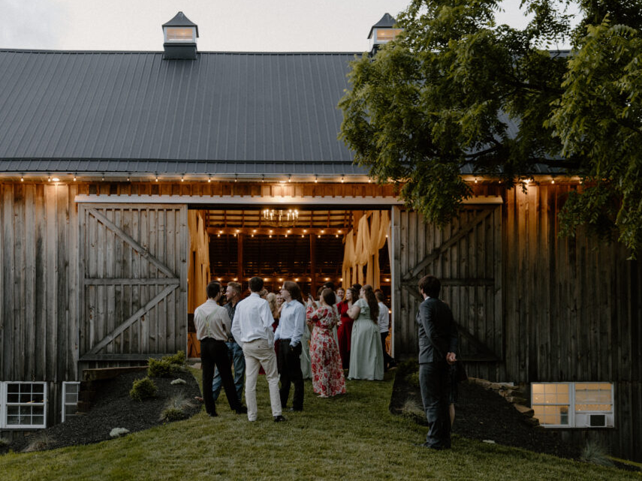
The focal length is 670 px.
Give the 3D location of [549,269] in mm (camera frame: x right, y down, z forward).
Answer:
(4630, 593, 13596)

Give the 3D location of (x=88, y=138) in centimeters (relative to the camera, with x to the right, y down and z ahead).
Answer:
(-486, -214, 1396)

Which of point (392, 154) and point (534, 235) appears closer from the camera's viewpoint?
point (392, 154)

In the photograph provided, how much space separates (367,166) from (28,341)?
7415mm

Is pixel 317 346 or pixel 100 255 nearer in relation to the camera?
pixel 317 346

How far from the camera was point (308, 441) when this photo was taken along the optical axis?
7.73m

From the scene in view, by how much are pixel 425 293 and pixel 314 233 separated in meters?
15.5

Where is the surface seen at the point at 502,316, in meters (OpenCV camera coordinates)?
(3.63, 1.51, 13.40)

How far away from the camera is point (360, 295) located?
40.1 ft

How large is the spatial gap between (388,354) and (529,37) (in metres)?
6.80

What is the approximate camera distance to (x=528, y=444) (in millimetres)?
8925

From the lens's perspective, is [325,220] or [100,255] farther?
[325,220]

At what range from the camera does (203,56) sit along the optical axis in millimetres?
17902

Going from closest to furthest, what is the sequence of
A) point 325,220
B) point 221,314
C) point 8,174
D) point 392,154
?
point 221,314 < point 392,154 < point 8,174 < point 325,220

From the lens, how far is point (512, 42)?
982 centimetres

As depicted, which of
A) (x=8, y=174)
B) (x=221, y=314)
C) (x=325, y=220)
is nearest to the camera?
(x=221, y=314)

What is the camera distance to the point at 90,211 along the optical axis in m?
13.0

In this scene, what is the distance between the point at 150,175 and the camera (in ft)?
41.2

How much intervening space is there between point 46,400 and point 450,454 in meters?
8.81

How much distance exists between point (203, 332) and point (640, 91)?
579cm

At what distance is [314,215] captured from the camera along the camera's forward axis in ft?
73.6

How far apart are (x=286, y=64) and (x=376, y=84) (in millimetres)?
7648

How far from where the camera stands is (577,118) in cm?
734
